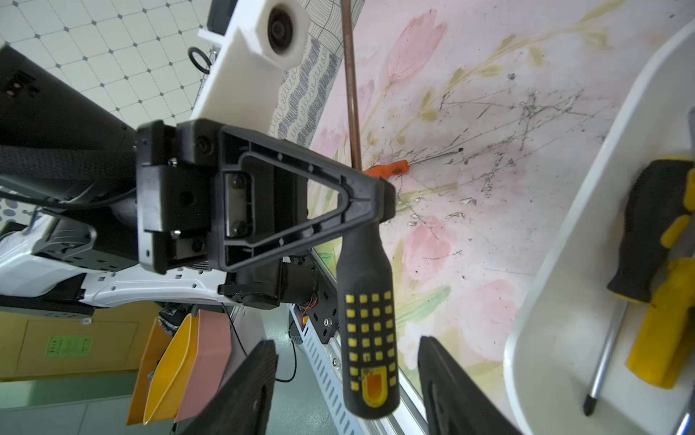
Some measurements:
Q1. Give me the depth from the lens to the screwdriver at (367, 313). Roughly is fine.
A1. about 10 cm

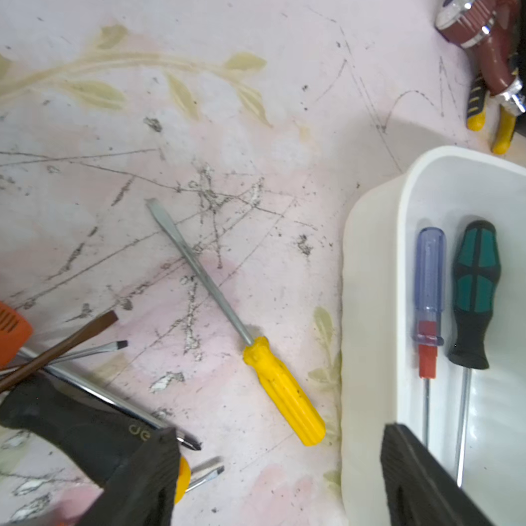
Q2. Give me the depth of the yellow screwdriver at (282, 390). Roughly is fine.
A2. about 19 cm

